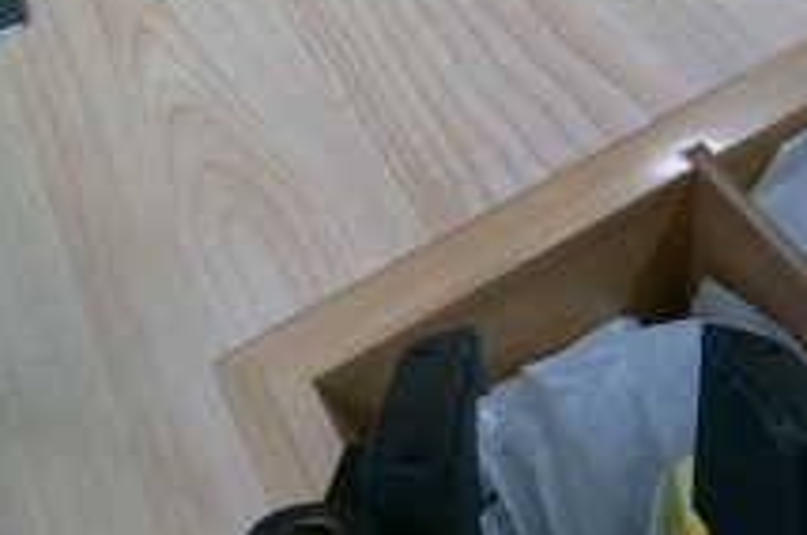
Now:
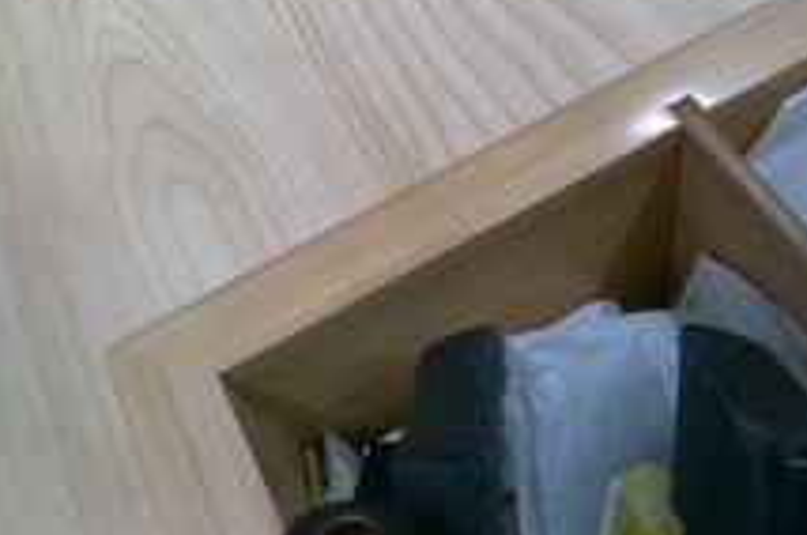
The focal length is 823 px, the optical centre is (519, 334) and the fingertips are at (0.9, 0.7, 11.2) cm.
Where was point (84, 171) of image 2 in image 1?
[150, 210]
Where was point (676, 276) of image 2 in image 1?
[688, 296]
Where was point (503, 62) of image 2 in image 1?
[529, 106]
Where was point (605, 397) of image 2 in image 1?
[631, 400]
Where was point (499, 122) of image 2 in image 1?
[526, 161]
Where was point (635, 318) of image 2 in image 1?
[656, 329]
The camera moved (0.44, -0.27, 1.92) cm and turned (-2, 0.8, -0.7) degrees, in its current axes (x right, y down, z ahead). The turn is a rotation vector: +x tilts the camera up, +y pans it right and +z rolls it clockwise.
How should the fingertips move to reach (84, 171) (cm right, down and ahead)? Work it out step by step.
Match in image 1: (150, 210)
Lens distortion: small
Corrected for the turn = (150, 210) rotated by (2, -0.8, 0.7) degrees = (136, 175)
Parallax in x = 136 - 84 = 52 px
Pixels from centre = 136 - 519 = -383 px
Depth = (focal length * move right - pixels from centre * move ahead) / parallax = (823 * 0.44 - (-383) * 1.92) / 52 = (362.12 - (-735.36)) / 52 = 1097.48 / 52 = 21.1 cm
Right of the camera = (x - centre x) * depth / focal length = (84 - 519) * 21.1 / 823 = -11.2 cm
Down from the camera = (y - centre y) * depth / focal length = (171 - 334) * 21.1 / 823 = -4.2 cm
From the fingertips = (right, down, depth) - fingertips = (-11.2, -4.2, 21.1) - (0.9, 0.7, 11.2) = (-12.1, -4.9, 9.9) cm
If I closed now, would that point be between the fingertips? no
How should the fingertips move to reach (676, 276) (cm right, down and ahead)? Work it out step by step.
Match in image 1: (688, 296)
Lens distortion: small
Corrected for the turn = (688, 296) rotated by (2, -0.8, 0.7) degrees = (677, 269)
Parallax in y = 269 - 276 = -7 px, too small to triangulate
Depth ≈ 13.0 cm
Right of the camera = (x - centre x) * depth / focal length = (676 - 519) * 13.0 / 823 = 2.5 cm
Down from the camera = (y - centre y) * depth / focal length = (276 - 334) * 13.0 / 823 = -0.9 cm
From the fingertips = (right, down, depth) - fingertips = (2.5, -0.9, 13.0) - (0.9, 0.7, 11.2) = (1.6, -1.6, 1.8) cm
If I closed now, would that point be between the fingertips? no
